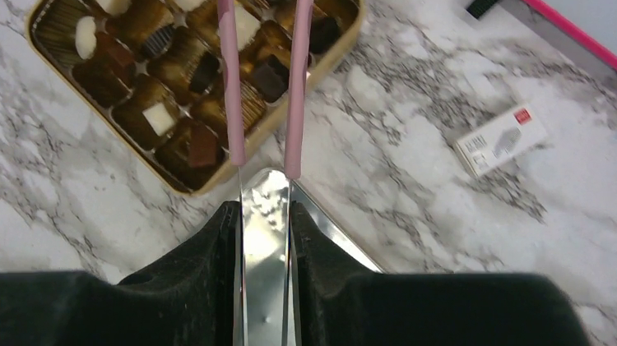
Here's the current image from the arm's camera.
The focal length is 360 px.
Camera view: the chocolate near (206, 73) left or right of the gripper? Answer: Left.
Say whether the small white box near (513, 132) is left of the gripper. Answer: No.
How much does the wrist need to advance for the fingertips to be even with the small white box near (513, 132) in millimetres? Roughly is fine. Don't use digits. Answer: Ninety-six millimetres.
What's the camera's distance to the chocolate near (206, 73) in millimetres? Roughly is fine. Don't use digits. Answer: Two hundred sixty-four millimetres.
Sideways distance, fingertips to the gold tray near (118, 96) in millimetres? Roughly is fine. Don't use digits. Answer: Left: one hundred fifteen millimetres.
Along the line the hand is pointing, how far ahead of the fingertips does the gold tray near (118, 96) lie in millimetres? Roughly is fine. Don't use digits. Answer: One hundred thirty millimetres.
